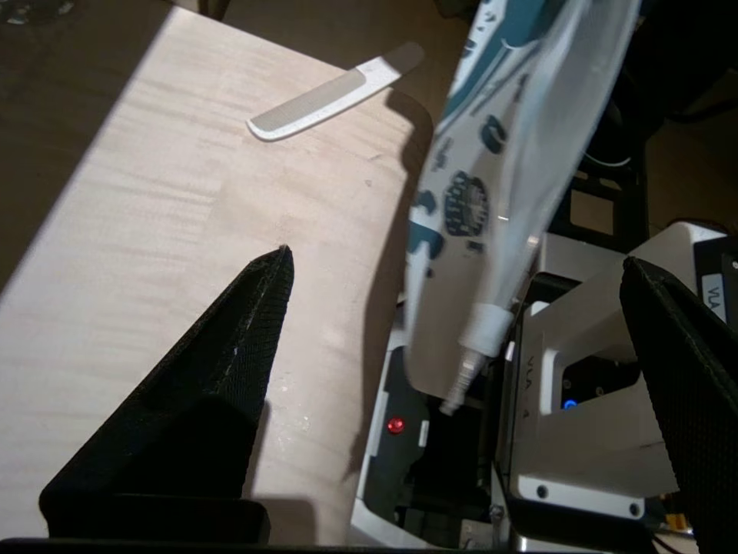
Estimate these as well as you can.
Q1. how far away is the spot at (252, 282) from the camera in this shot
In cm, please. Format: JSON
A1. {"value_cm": 11.0}

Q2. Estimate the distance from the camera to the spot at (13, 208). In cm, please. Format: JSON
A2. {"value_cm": 29.6}

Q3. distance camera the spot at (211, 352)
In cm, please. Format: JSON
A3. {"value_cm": 9.4}

